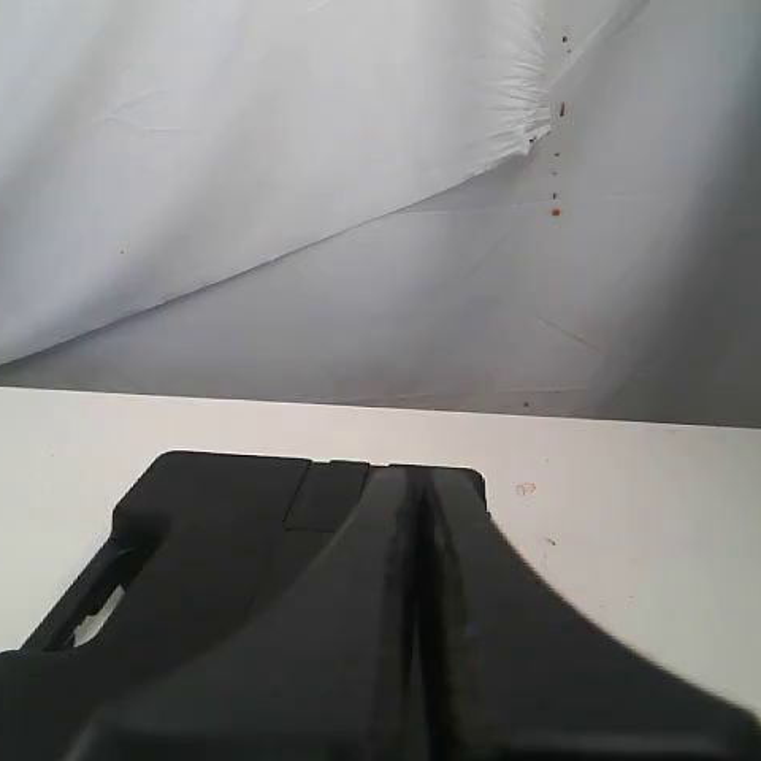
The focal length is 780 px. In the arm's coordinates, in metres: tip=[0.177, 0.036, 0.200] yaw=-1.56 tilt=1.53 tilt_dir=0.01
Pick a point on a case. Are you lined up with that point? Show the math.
Case: at (203, 547)
Going straight down, the gripper lands: below the picture
Gap right in the picture ~ -0.102 m
Gap up in the picture ~ 0.246 m
Picture right, in the arm's axes = (cos(yaw), sin(yaw)) = (cos(-1.56), sin(-1.56)) = (0.011, -1.000)
Picture up, in the arm's axes = (-sin(yaw), cos(yaw)) = (1.000, 0.011)
Move = gap right * picture right + gap up * picture up = -0.102 * (0.011, -1.000) + 0.246 * (1.000, 0.011) = (0.245, 0.105) m
New position = tip + move = (0.177, 0.036) + (0.245, 0.105) = (0.422, 0.141) m
Length of the move = sqrt(0.245**2 + 0.105**2) = 0.267 m
Lined up (within 0.02 m)? 0.267 >= 0.02, so no
